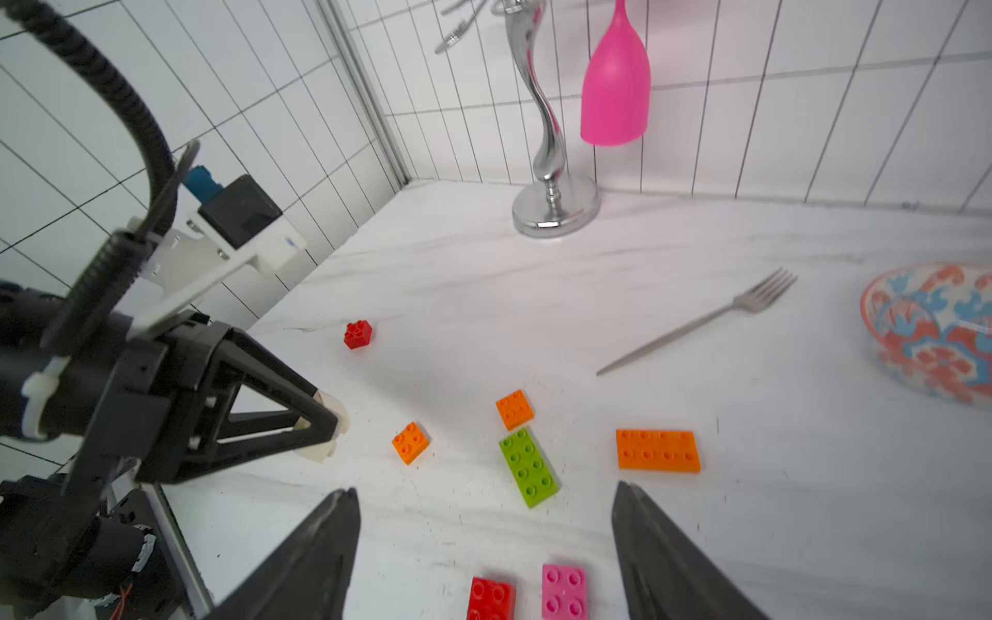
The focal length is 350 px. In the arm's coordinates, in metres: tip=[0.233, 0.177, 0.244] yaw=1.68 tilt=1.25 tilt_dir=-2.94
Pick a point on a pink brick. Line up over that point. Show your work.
Pink brick: pixel (563, 592)
Where the gripper would land: (574, 615)
Gap right in the image ≈ -0.005 m
Gap up in the image ≈ 0.010 m
Image right, in the arm's axes = (cos(yaw), sin(yaw)) = (cos(1.68), sin(1.68)) = (-0.109, 0.994)
Image up, in the arm's axes = (-sin(yaw), cos(yaw)) = (-0.994, -0.109)
Move = gap right · image right + gap up · image up = -0.005 · (-0.109, 0.994) + 0.010 · (-0.994, -0.109) = (-0.009, -0.006) m
Goal = tip + move = (0.233, 0.177) + (-0.009, -0.006) = (0.224, 0.171) m
Length of the move = √((-0.009)² + (-0.006)²) = 0.011 m
Lined up already (within 0.02 m)? 0.011 < 0.02, so yes
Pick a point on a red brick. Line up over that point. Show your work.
Red brick: pixel (491, 599)
Where the gripper would land: (574, 615)
Gap right in the image ≈ -0.060 m
Gap up in the image ≈ 0.008 m
Image right, in the arm's axes = (cos(yaw), sin(yaw)) = (cos(1.68), sin(1.68)) = (-0.109, 0.994)
Image up, in the arm's axes = (-sin(yaw), cos(yaw)) = (-0.994, -0.109)
Move = gap right · image right + gap up · image up = -0.060 · (-0.109, 0.994) + 0.008 · (-0.994, -0.109) = (-0.001, -0.061) m
Goal = tip + move = (0.233, 0.177) + (-0.001, -0.061) = (0.232, 0.116) m
Length of the move = √((-0.001)² + (-0.061)²) = 0.061 m
Lined up already (within 0.02 m)? 0.061 ≥ 0.02, so no
